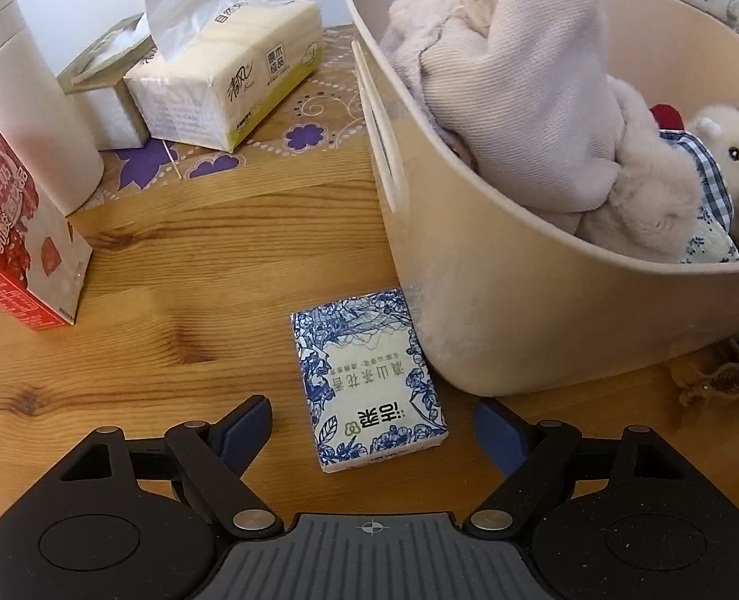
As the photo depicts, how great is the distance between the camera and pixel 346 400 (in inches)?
5.56

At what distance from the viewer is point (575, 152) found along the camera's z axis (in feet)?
0.283

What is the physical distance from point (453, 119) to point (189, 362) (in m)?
0.152

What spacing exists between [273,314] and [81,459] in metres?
0.115

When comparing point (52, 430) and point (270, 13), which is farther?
point (270, 13)

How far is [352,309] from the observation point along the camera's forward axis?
0.510ft

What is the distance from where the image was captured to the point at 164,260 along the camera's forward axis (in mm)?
195

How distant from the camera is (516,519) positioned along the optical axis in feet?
0.195

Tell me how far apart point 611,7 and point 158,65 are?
0.875 ft

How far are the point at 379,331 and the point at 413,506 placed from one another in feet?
0.232

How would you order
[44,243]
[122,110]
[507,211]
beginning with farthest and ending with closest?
1. [122,110]
2. [44,243]
3. [507,211]

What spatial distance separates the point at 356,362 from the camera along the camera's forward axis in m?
0.147

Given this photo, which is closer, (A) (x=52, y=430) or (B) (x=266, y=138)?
(A) (x=52, y=430)

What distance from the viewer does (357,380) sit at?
144 mm

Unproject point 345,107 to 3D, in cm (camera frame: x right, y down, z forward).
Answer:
(-1.6, -12.8, 24.6)

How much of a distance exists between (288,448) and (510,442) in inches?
3.57

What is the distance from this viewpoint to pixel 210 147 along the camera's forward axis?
0.224 m

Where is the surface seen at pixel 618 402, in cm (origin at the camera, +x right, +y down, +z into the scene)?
(11.5, 4.7, 15.6)

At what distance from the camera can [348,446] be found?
13.5cm

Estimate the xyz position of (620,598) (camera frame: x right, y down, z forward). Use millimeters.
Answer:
(35, 41, 36)

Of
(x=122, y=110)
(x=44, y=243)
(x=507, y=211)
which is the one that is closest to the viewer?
(x=507, y=211)

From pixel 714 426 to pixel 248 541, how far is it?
224 mm
